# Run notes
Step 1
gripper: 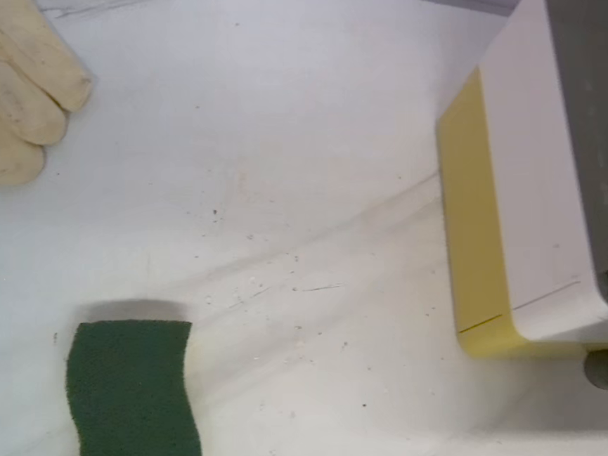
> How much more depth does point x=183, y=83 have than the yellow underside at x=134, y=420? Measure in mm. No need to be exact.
114
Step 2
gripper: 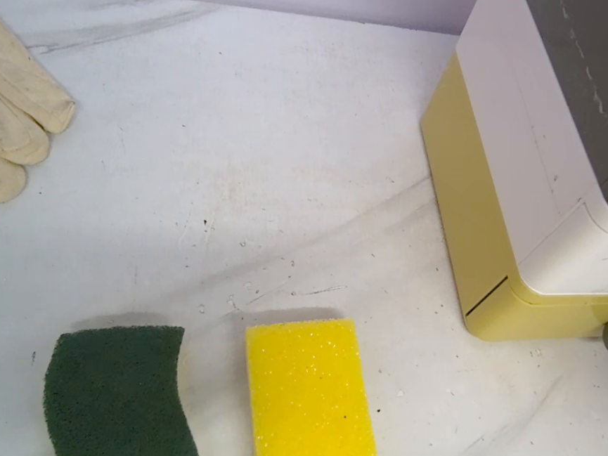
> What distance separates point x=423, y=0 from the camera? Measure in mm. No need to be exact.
504
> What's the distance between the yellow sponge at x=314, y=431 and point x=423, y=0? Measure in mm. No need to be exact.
423
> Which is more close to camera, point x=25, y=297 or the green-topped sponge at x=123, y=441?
green-topped sponge at x=123, y=441
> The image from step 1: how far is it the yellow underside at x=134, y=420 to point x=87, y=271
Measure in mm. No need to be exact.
103
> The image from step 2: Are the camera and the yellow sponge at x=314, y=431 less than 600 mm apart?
Yes.
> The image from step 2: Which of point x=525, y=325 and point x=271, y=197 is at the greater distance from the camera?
point x=271, y=197
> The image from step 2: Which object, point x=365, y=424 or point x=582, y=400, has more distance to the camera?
point x=582, y=400
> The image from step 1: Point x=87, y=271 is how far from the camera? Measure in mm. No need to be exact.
328
